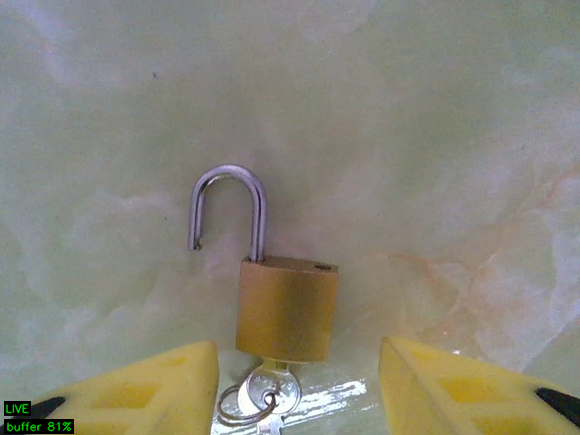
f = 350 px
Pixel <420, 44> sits 88 mm from the camera.
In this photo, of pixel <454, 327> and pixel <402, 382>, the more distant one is pixel <454, 327>.
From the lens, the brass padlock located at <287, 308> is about 86 mm away.
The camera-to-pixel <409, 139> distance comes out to 91 mm.
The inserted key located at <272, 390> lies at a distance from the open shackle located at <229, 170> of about 64 mm.
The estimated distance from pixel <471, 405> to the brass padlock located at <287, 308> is 43 mm.
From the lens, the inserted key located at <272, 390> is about 102 mm away.
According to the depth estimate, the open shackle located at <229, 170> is 93 mm from the camera.
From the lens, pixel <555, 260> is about 94 mm away.
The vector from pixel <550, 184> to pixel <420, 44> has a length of 50 mm.
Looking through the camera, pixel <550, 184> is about 91 mm away.
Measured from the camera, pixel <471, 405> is 60 mm away.
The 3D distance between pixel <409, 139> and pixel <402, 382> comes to 59 mm.
